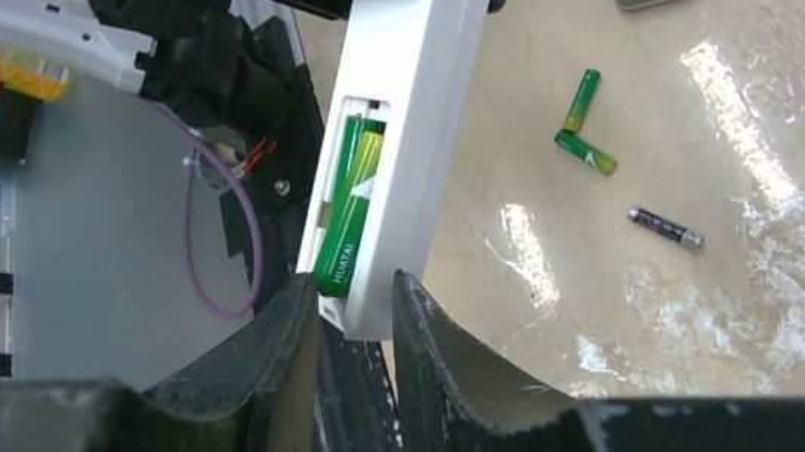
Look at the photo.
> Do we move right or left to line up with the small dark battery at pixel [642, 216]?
right
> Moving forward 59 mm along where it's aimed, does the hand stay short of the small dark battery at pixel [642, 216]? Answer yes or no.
yes
